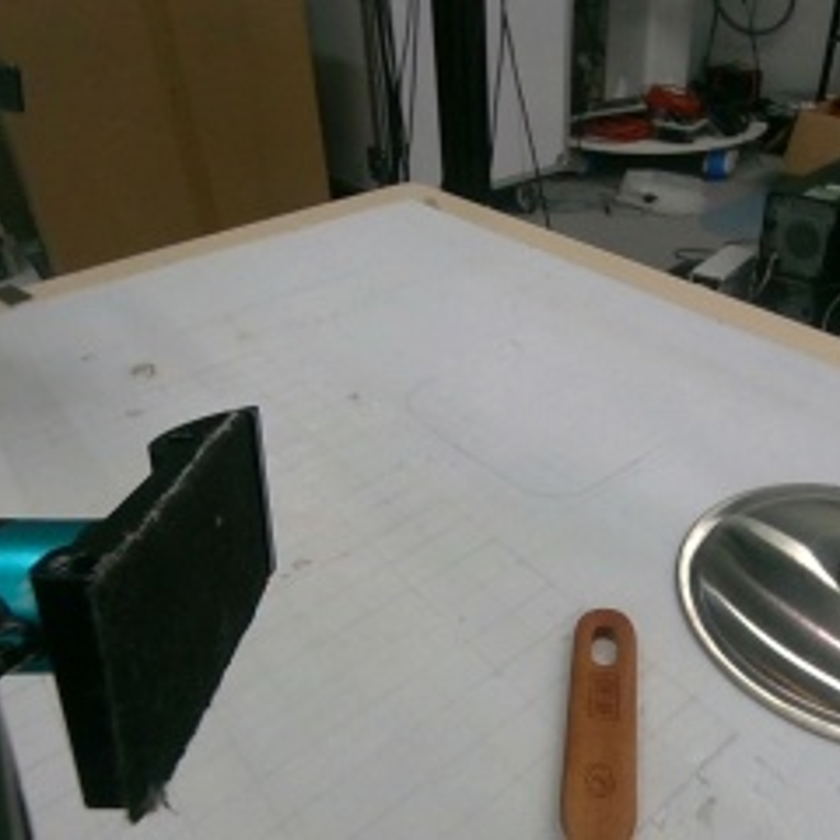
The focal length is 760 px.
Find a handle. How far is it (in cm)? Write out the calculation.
Location: (600, 785)
Endpoints: (568, 724), (635, 724)
Apparent size = 635 − 568 = 67 px
Actual size ≈ 2.3 cm
Depth = focal length × actual size ÷ apparent size = 760 × 2.3 ÷ 67 = 26.1 cm
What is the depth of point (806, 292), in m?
1.661
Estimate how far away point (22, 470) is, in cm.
42.6
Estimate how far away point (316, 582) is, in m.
0.345
